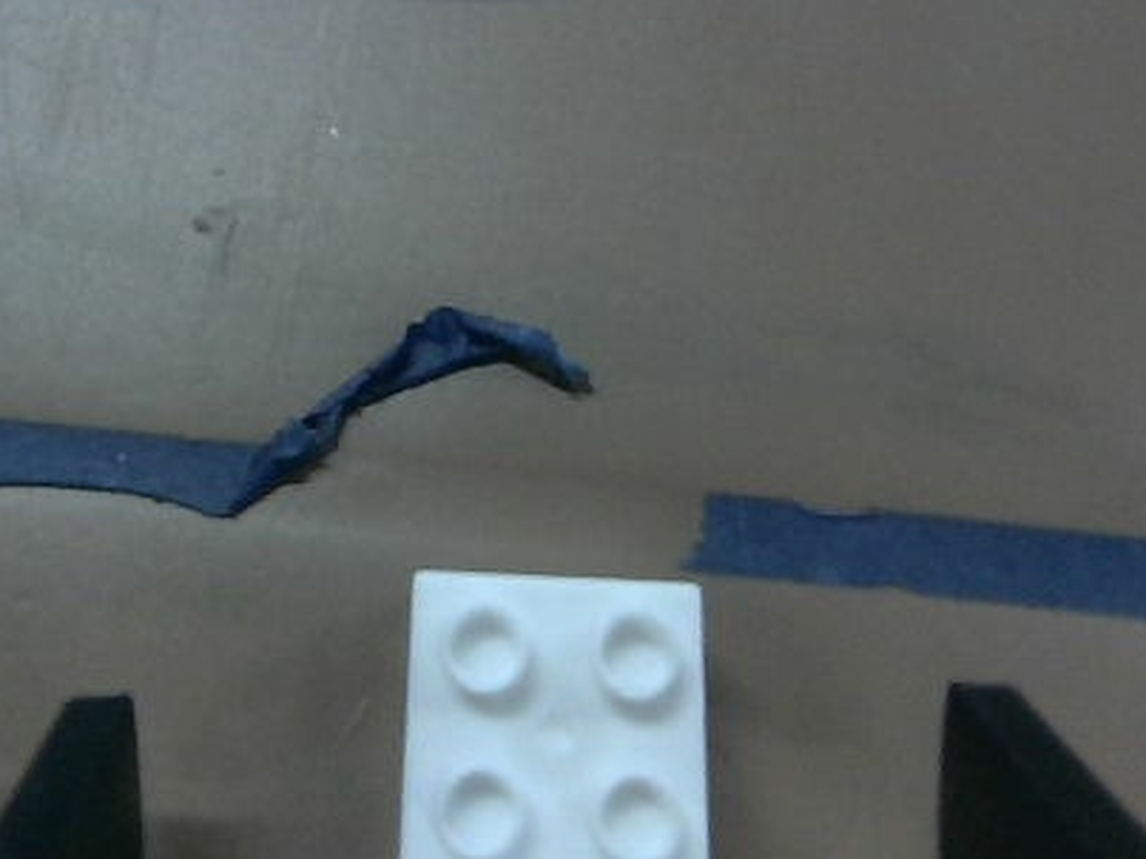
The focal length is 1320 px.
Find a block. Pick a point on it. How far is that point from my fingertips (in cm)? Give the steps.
Where the fingertips would meet: at (532, 723), depth ≈ 16.0 cm
Block: at (555, 732), depth ≈ 14.0 cm
Ahead = object depth - fingertip depth = 14.0 - 16.0 = -2.0 cm
Right of the fingertips ≈ 0.1 cm
Down from the fingertips ≈ -0.6 cm
Total distance = √(ahead² + right² + down²) = √((-2.0)² + 0.1² + (-0.6)²) = 2.1 cm
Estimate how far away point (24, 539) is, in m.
0.165
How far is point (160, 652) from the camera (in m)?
0.161
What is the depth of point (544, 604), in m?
0.145
